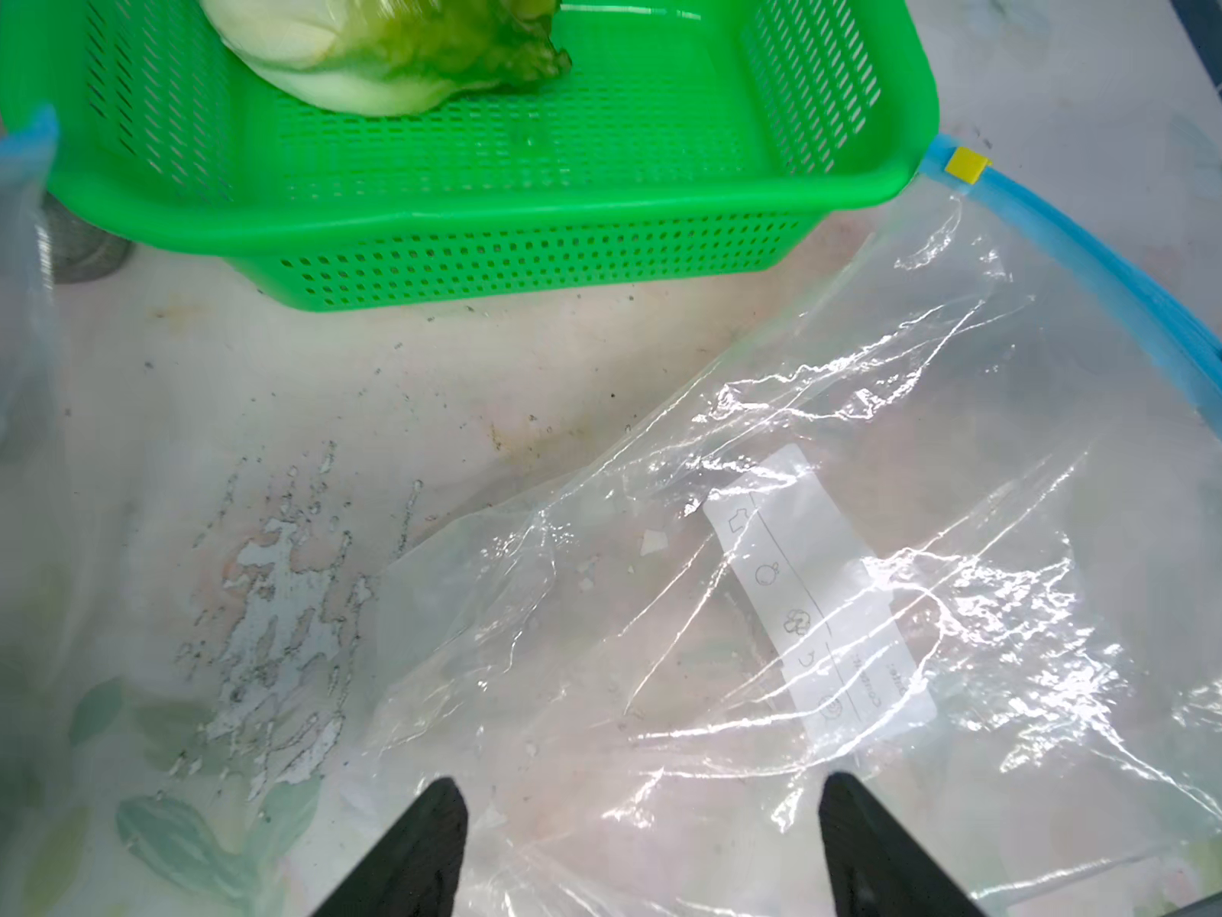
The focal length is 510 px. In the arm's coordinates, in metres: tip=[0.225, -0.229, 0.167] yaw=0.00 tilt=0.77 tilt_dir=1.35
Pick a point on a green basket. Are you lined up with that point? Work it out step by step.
Green basket: at (731, 119)
Spot straight below the gripper: (573, 700)
Offset right in the picture ~ 0.092 m
Offset up in the picture ~ 0.336 m
Picture right, in the arm's axes = (cos(yaw), sin(yaw)) = (cos(0.00), sin(0.00)) = (1.000, 0.000)
Picture up, in the arm's axes = (-sin(yaw), cos(yaw)) = (0.000, 1.000)
Move = offset right * picture right + offset up * picture up = 0.092 * (1.000, 0.000) + 0.336 * (0.000, 1.000) = (0.092, 0.336) m
Target = tip + move = (0.225, -0.229) + (0.092, 0.336) = (0.317, 0.107) m
Distance to move = sqrt(0.092**2 + 0.336**2) = 0.348 m
Lined up (within 0.02 m)? 0.348 >= 0.02, so no
